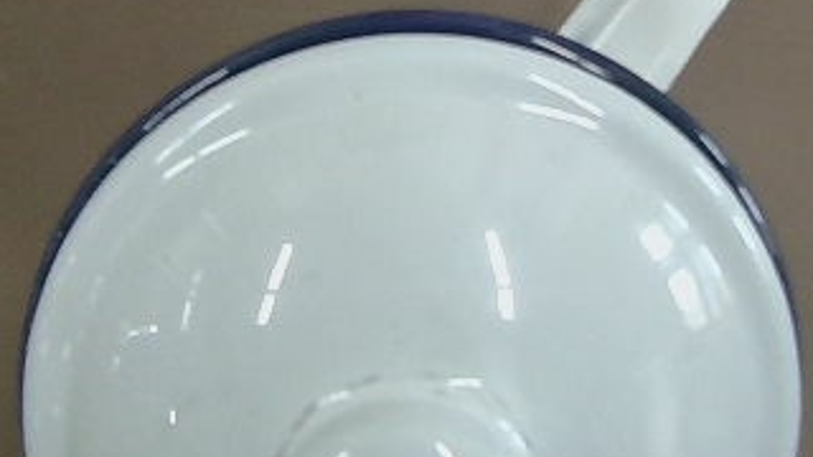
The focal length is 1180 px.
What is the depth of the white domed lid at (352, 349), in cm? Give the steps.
Real span ~ 10.2 cm
Edges: (21, 395), (786, 290)
Apparent span = sqrt((786 - 21)**2 + (395 - 290)**2) = 772 px
Distance = focal length * real span / apparent span = 1180 * 10.2 / 772 = 15.6 cm
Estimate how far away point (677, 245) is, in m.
0.157
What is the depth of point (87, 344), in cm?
15.2
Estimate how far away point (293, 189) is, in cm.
15.1
